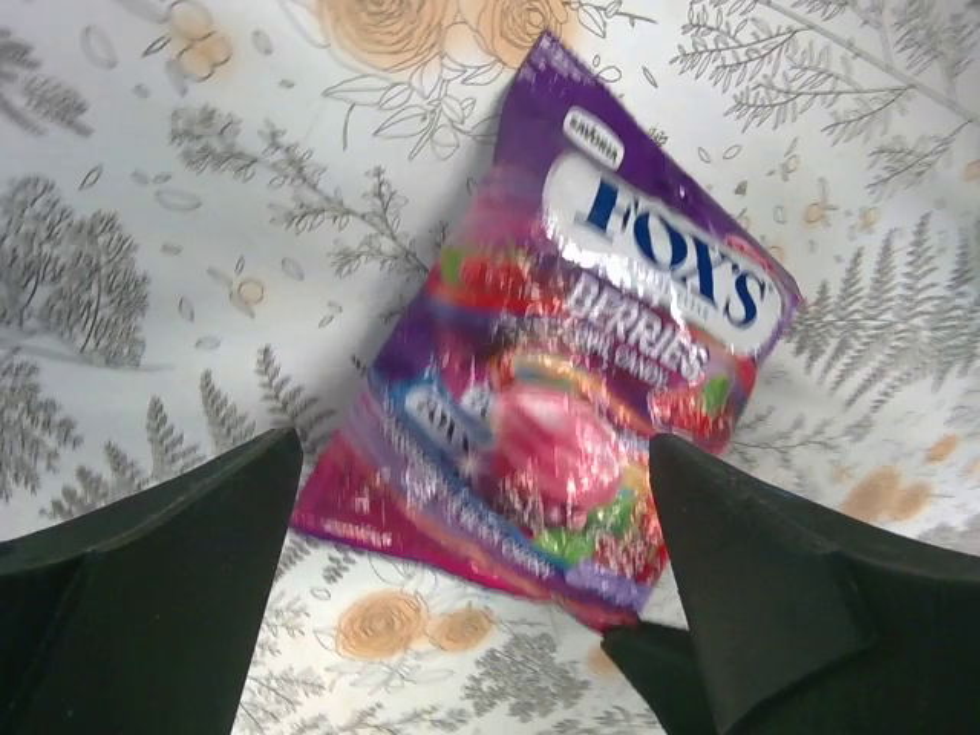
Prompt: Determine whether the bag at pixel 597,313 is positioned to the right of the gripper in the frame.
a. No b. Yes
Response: b

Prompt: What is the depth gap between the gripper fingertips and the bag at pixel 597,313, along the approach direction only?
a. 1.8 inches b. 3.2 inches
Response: a

